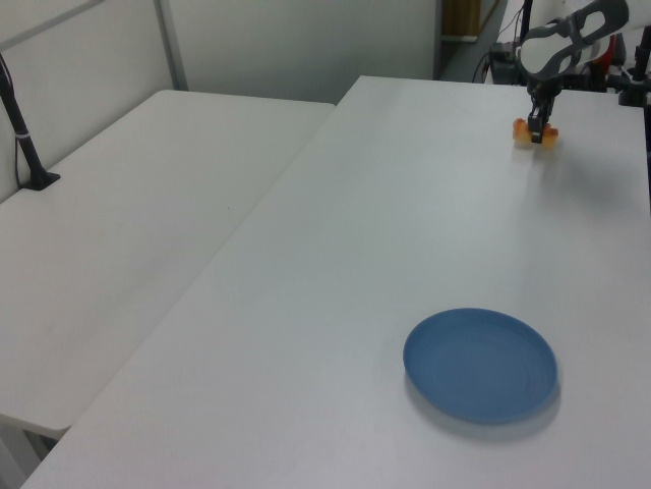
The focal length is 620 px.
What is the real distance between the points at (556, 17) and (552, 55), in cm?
13.6
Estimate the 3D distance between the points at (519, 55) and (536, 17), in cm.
14.3
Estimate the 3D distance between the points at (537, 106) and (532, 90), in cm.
4.0
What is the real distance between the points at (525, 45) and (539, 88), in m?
0.184
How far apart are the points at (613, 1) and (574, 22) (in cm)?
8.4
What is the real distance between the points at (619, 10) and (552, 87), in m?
0.341
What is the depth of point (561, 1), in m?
1.227
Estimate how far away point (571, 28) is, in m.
1.110
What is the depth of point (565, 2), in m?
1.225
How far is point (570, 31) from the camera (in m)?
1.113
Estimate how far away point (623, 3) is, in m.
1.022
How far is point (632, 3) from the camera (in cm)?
101.5
